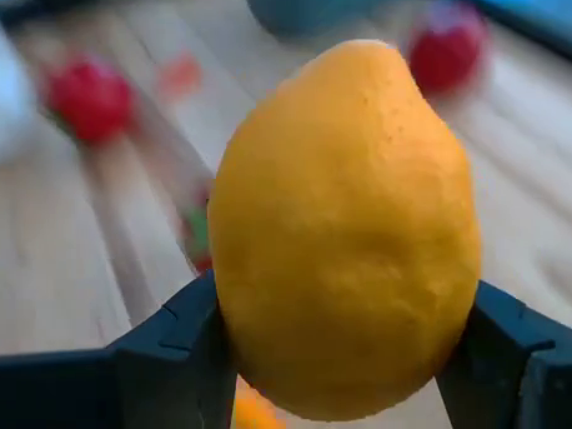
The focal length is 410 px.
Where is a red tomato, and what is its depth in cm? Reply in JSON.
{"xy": [89, 96], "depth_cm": 29.7}
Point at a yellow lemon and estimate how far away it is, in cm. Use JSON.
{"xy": [344, 228], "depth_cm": 6.0}
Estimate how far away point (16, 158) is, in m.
0.33
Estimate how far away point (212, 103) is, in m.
0.36
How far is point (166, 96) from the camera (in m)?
0.37
